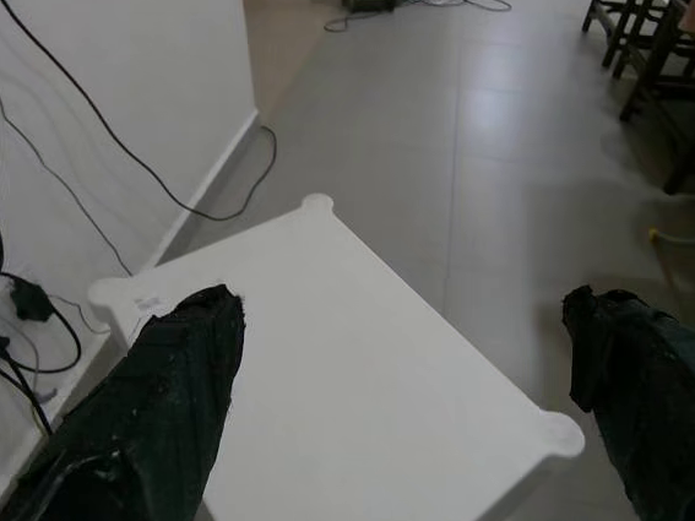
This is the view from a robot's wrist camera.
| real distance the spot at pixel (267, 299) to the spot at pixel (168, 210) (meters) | 0.635 |
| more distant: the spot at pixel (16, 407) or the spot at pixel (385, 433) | spot at pixel (16, 407) |
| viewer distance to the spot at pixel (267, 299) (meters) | 0.649 |
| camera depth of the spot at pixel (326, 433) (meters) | 0.520 |
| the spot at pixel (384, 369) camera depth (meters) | 0.579 |
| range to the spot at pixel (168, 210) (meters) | 1.176 |
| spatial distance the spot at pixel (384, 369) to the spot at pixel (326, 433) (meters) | 0.102 |
